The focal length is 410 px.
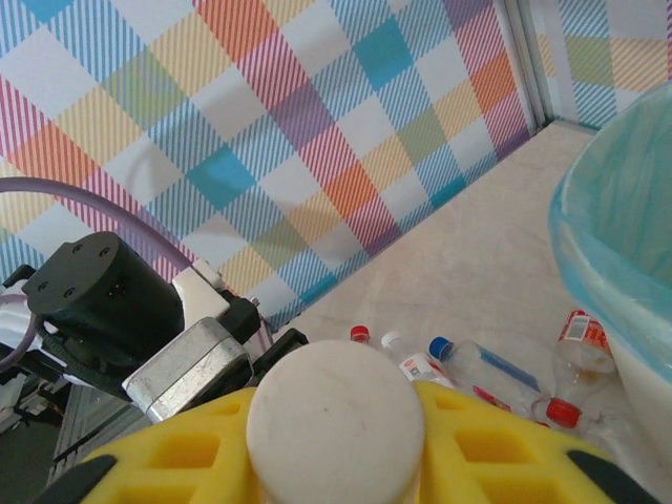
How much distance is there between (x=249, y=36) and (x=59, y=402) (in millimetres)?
1200

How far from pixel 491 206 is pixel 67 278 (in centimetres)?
69.4

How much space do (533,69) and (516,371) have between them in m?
0.605

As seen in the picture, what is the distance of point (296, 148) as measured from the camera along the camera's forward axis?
2.387 feet

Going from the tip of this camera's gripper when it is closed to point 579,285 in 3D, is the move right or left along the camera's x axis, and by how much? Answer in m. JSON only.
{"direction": "right", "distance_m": 0.154}

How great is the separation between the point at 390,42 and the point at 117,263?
25.15 inches

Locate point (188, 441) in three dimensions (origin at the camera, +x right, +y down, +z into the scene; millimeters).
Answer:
(-25, 32, 71)

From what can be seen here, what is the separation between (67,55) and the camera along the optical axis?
0.559 metres

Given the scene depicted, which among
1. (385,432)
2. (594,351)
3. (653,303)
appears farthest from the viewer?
(594,351)

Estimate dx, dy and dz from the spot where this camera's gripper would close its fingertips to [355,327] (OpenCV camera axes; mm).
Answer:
(38, 84, 577)

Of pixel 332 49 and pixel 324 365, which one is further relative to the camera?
pixel 332 49

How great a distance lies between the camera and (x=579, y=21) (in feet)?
2.138

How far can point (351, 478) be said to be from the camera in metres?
0.066

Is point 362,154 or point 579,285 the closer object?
point 579,285

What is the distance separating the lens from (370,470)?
6.6 cm

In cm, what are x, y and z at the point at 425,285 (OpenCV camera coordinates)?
(16.2, 5.4, 70.9)

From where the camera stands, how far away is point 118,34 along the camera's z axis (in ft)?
1.858

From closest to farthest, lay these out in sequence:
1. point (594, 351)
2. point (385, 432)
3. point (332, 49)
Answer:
point (385, 432)
point (594, 351)
point (332, 49)

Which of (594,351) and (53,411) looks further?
(53,411)

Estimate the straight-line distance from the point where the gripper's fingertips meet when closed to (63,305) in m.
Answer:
0.174

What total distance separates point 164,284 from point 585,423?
0.445 m

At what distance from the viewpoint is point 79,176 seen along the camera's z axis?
636mm

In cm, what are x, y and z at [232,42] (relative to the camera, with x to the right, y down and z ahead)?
(-14.8, -31.7, 61.6)

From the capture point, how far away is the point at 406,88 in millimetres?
745

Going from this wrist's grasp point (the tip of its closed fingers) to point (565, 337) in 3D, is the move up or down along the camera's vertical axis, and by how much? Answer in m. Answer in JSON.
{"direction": "down", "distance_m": 0.062}

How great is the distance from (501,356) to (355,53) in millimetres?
525

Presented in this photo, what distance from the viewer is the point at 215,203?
72.6cm
